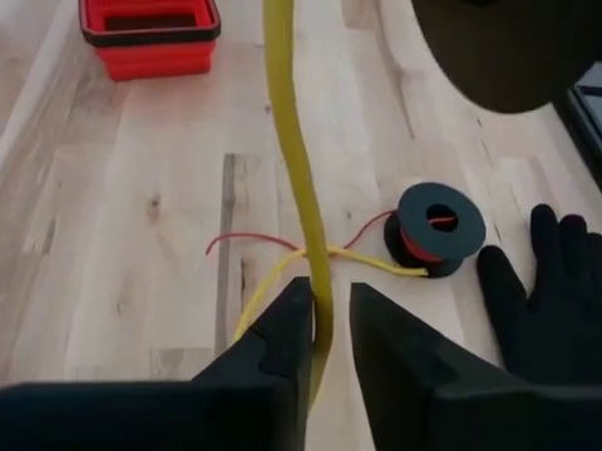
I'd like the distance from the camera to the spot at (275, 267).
The spot at (275, 267) sits about 0.297 m away.

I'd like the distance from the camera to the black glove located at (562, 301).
The black glove located at (562, 301) sits about 0.302 m away.

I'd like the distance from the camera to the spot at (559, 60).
The spot at (559, 60) sits about 0.070 m away.

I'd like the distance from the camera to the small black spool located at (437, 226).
The small black spool located at (437, 226) sits about 0.305 m away.

